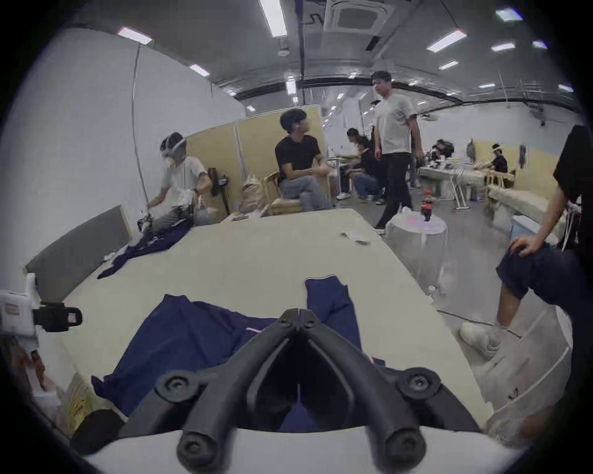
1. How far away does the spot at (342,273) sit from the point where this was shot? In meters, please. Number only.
0.51
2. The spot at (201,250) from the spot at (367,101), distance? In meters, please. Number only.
8.27
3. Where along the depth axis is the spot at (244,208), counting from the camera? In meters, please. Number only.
1.83
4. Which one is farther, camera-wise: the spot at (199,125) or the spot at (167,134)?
spot at (199,125)
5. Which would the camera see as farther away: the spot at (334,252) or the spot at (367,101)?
spot at (367,101)
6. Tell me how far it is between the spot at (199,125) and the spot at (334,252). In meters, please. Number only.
3.44
